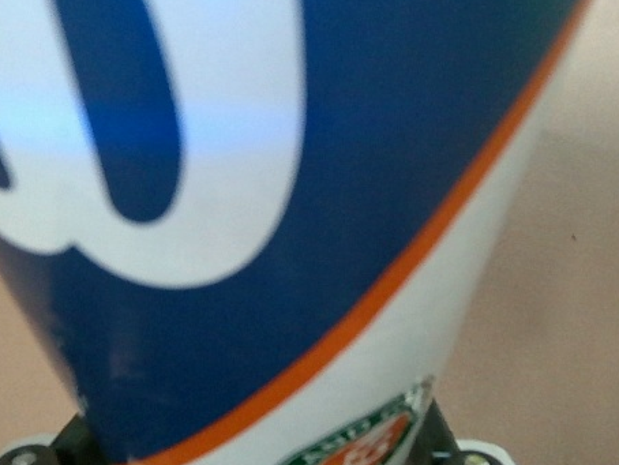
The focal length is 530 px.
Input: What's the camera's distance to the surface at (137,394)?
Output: 8.6cm.
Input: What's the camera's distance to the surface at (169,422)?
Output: 8.8cm.
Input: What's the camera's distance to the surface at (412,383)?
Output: 9.7cm.
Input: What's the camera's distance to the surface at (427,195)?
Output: 7.2cm.
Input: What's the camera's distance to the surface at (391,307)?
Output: 8.1cm.
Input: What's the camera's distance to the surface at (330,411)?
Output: 8.9cm.
